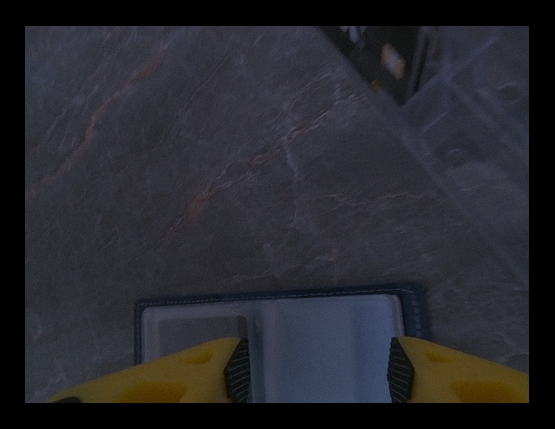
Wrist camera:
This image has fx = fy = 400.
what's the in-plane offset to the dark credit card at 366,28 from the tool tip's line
right: 0.7 inches / up: 2.7 inches
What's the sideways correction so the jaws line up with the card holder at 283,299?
left: 0.6 inches
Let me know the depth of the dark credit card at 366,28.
roughly 5.6 inches
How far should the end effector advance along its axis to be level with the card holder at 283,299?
roughly 3.1 inches
